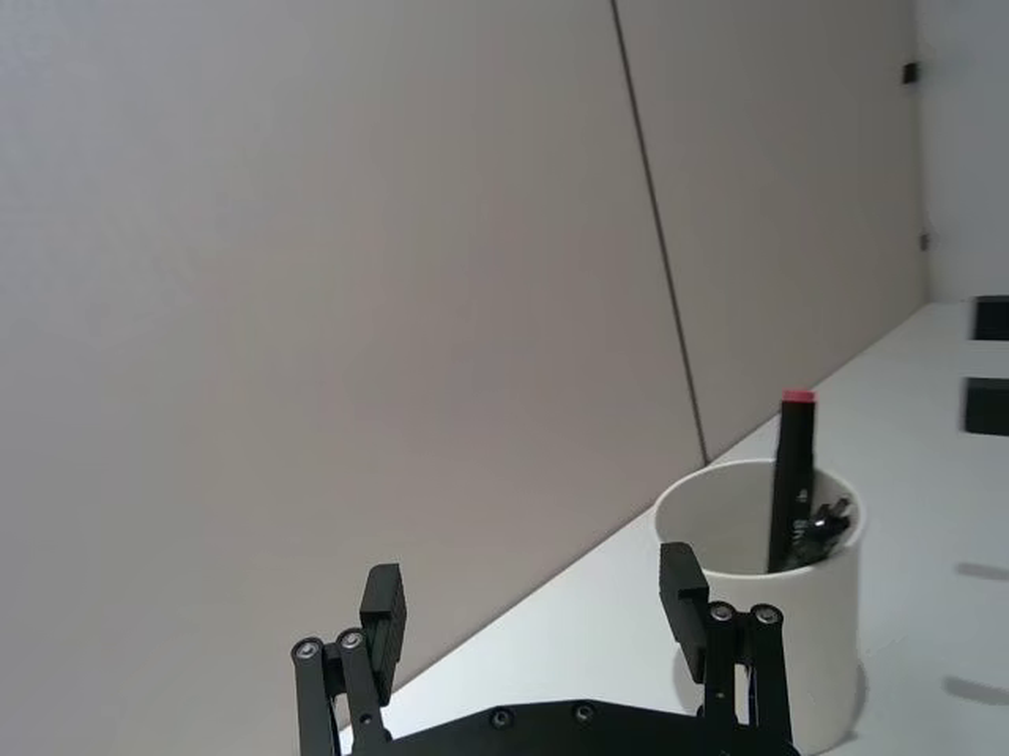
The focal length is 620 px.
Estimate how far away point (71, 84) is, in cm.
26.0
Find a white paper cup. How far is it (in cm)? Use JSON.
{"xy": [716, 511], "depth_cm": 31.1}
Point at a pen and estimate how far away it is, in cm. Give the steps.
Location: (793, 460)
Opposite edges: (775, 480), (812, 483)
Span in the image = √((812 - 775)² + (483 - 480)²) = 37 px
Actual span ≈ 1.6 cm
Depth = focal length · actual span / span in the image = 620 · 1.6 / 37 = 26.8 cm
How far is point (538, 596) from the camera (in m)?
0.429
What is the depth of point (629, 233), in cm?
44.8
